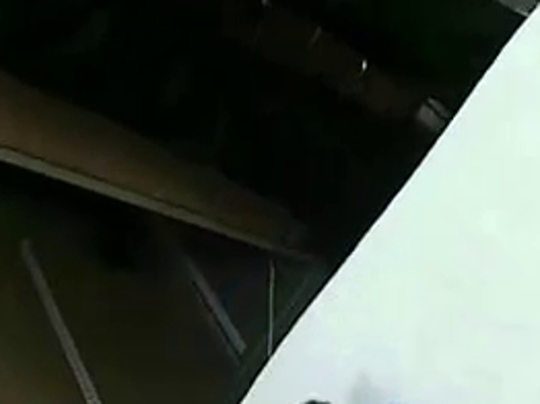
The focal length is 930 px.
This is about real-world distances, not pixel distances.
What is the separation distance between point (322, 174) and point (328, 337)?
1.023 meters

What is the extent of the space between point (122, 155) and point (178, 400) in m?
0.517

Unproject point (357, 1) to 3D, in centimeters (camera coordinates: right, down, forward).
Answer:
(11.9, -26.9, 128.4)

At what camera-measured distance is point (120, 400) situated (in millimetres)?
1641

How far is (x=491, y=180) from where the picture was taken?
1.191 ft

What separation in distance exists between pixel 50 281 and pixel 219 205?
48.5 centimetres

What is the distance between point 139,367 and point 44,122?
1.856ft

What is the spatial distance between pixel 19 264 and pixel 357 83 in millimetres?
790

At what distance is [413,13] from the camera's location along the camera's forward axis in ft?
4.326

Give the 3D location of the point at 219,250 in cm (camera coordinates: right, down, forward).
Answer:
(-10.3, 9.9, 192.6)

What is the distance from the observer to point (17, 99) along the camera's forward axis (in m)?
1.340

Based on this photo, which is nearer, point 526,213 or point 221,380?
point 526,213

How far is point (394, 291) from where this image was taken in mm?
383

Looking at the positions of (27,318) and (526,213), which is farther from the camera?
(27,318)

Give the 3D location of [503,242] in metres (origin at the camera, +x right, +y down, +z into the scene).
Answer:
(0.089, 0.015, 0.349)

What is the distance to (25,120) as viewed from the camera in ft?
4.423

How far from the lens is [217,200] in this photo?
1.528 metres

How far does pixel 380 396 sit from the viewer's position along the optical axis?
0.373 meters

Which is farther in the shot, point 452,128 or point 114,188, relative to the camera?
point 114,188

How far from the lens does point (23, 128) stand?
53.04 inches

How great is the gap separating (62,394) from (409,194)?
1291 millimetres
